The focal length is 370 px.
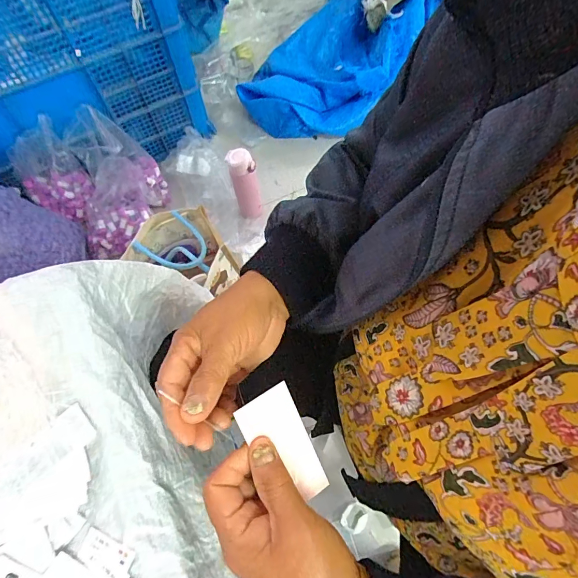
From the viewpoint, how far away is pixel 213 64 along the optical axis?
45.64 inches

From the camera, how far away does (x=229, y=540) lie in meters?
0.237

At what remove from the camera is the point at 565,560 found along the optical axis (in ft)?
0.570

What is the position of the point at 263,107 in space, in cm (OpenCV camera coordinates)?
(-7.4, -53.5, 110.7)

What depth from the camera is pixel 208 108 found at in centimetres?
115.7

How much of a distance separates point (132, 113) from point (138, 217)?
0.277m

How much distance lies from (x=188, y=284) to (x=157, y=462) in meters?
0.315

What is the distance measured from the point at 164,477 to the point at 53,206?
87.2cm

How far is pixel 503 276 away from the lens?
18.4cm

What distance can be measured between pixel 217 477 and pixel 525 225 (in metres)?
0.240

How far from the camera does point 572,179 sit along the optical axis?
0.151 m

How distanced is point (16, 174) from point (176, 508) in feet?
3.055

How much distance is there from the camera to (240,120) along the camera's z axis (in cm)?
122.8

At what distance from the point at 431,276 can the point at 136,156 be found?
99.1cm

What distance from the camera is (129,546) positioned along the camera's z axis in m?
0.303

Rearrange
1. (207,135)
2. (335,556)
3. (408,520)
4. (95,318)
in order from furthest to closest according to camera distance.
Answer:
(207,135) > (95,318) > (408,520) > (335,556)

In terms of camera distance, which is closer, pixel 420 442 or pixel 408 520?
pixel 420 442

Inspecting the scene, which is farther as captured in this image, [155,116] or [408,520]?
[155,116]

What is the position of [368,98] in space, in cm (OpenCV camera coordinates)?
(23.1, -55.2, 108.6)

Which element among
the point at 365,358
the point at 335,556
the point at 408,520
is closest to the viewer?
the point at 335,556

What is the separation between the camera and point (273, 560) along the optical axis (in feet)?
0.735

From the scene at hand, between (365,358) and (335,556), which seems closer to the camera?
(335,556)

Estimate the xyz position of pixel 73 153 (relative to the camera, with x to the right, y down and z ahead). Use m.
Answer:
(-0.530, -0.334, 0.919)
